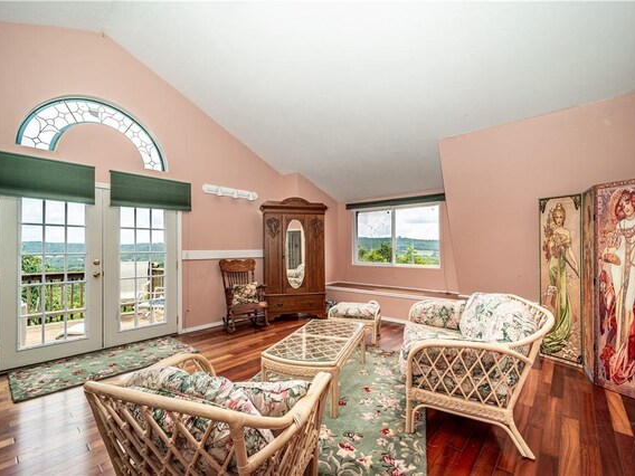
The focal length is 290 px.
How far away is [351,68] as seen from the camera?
2893mm

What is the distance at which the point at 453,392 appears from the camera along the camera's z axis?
1.76 m

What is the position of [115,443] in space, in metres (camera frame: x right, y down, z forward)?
(-0.73, 0.74, 1.07)

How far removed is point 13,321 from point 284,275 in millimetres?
2974

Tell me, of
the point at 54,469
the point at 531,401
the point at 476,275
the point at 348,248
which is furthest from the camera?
the point at 348,248

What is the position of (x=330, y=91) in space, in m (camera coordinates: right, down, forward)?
(0.14, -1.63, 3.24)

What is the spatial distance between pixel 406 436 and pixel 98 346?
3350 millimetres

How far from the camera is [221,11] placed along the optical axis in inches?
106

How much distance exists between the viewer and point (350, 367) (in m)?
2.84

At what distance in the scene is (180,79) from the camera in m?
3.76

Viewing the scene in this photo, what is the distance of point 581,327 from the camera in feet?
9.09

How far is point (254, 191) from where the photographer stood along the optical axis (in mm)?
4863

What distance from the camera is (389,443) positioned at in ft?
5.71

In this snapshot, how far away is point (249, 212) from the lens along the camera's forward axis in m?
4.80

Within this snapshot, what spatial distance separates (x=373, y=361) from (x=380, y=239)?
3.03 m

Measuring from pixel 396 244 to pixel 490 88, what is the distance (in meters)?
3.13

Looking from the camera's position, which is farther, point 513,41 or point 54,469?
point 513,41

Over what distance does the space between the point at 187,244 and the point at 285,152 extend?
6.67 ft

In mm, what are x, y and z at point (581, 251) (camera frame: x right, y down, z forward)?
(2528, 132, 2793)

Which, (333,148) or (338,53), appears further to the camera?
(333,148)

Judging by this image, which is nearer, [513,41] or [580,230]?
[513,41]

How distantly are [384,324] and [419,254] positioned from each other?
1468mm

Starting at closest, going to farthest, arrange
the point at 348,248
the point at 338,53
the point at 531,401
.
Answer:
the point at 531,401
the point at 338,53
the point at 348,248
